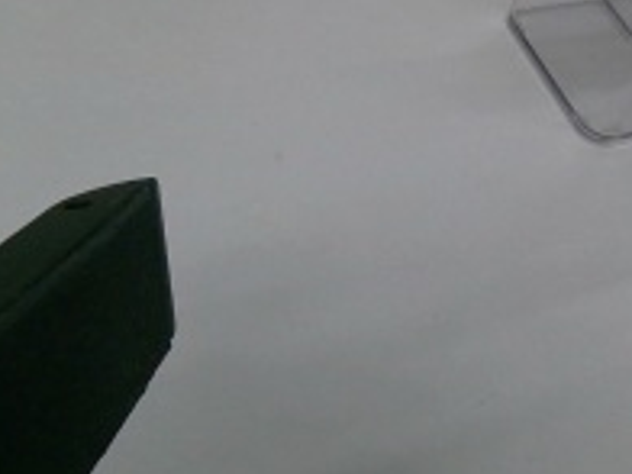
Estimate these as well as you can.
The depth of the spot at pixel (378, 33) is 209 millimetres.
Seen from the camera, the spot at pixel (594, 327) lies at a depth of 162 millimetres.
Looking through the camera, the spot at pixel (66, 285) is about 74 millimetres away.
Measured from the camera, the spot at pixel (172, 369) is 149 millimetres away.
